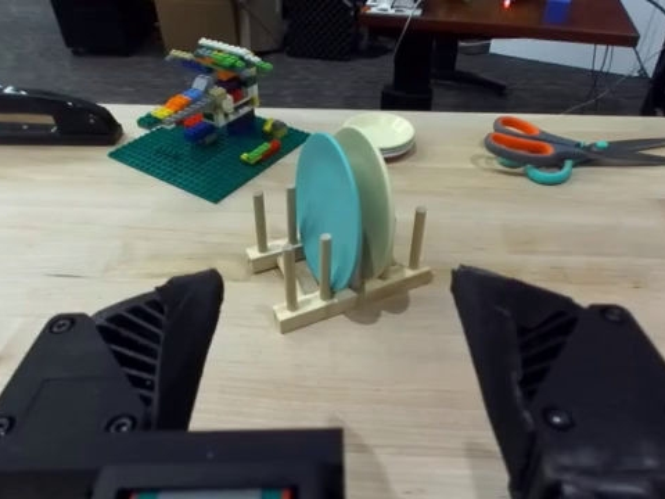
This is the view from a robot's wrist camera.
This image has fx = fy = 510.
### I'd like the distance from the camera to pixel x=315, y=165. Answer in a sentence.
From the lens, pixel x=315, y=165 is about 14.4 inches away.

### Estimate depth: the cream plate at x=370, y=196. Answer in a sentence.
From the lens, the cream plate at x=370, y=196 is about 13.5 inches away.

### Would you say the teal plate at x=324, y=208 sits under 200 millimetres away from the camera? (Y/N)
N.

